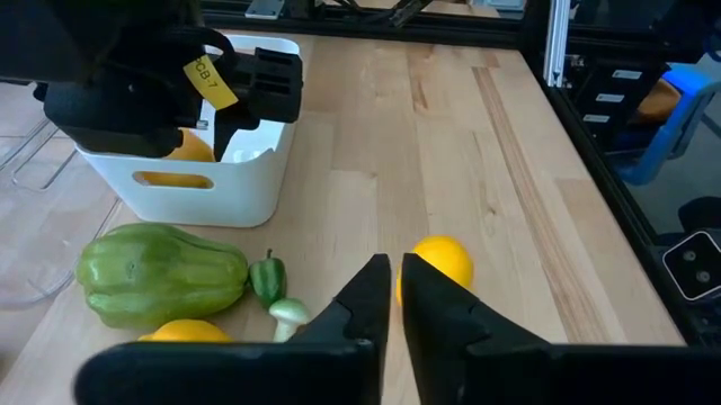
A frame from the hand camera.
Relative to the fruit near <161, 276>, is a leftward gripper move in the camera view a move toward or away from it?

Toward.

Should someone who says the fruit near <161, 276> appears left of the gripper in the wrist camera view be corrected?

No.

